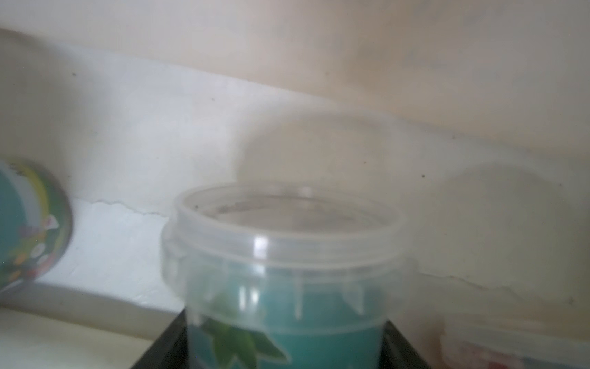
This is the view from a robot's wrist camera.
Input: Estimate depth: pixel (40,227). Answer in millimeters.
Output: 85 mm
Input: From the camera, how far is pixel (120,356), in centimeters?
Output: 9.3 cm
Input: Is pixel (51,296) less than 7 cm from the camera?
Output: nope
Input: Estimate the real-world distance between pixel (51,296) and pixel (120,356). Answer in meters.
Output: 0.037 m
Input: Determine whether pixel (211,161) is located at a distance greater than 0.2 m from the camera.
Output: nope
